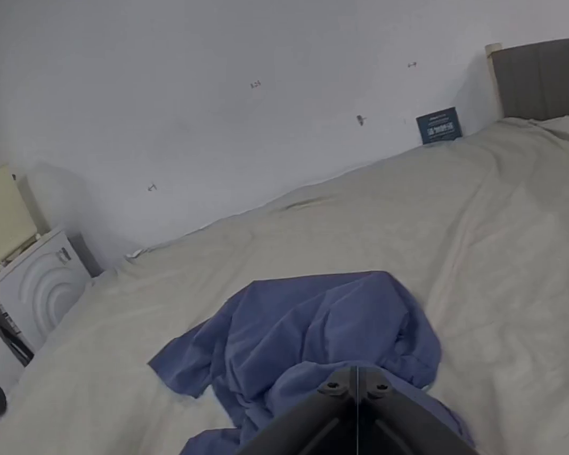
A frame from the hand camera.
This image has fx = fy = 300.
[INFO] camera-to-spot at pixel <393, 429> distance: 2.5 inches
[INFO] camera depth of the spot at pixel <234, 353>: 16.8 inches
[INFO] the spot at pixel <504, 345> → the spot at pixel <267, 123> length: 44.6 inches
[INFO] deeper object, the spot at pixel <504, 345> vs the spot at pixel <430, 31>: the spot at pixel <430, 31>
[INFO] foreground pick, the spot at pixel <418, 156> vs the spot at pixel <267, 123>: the spot at pixel <418, 156>
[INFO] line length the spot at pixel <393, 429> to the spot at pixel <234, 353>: 15.7 inches
